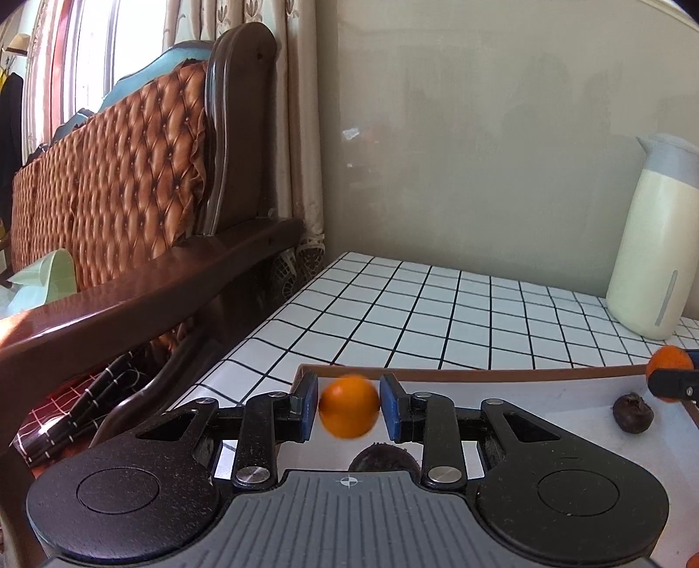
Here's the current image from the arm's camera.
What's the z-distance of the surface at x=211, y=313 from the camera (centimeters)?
42.6 centimeters
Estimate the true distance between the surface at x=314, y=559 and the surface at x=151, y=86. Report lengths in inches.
25.3 inches
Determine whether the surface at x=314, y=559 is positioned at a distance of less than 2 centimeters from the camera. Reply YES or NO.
NO
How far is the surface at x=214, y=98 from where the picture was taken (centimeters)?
36.5 centimeters
